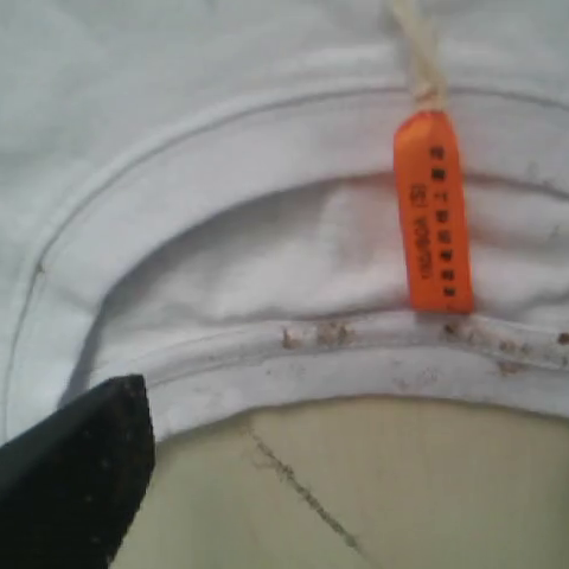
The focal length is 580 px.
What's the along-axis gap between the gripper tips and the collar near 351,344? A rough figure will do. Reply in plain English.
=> Roughly 25 mm.
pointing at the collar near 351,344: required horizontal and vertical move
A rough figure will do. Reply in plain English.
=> 7 mm to the left and 2 mm up, roughly.
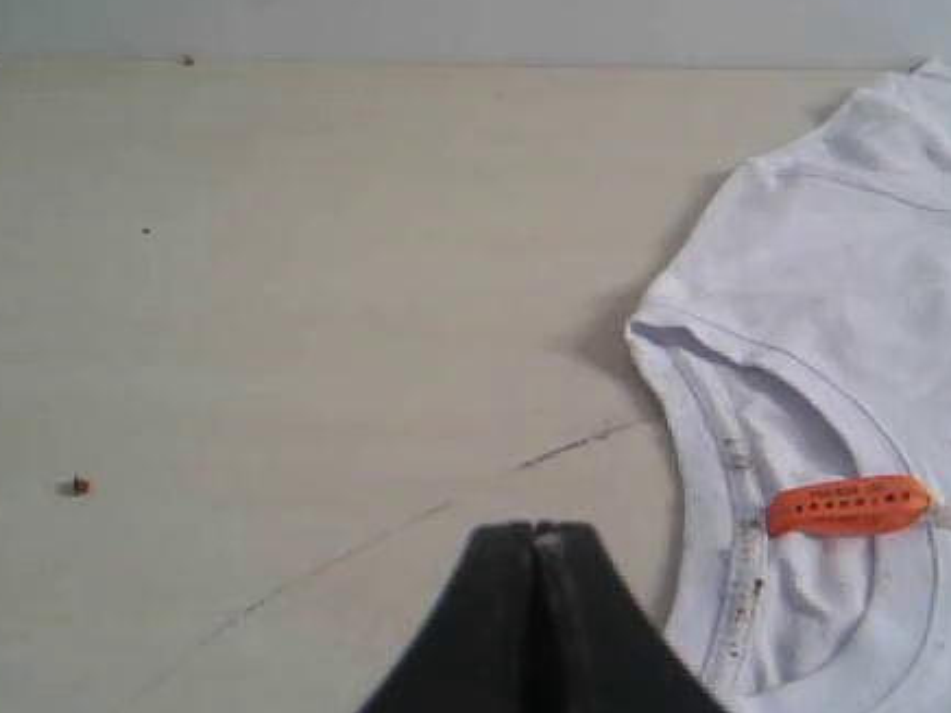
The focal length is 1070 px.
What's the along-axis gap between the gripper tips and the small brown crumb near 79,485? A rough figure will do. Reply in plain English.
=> Roughly 226 mm.
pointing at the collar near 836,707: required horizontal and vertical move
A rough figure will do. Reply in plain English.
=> 85 mm to the right and 134 mm down, roughly.
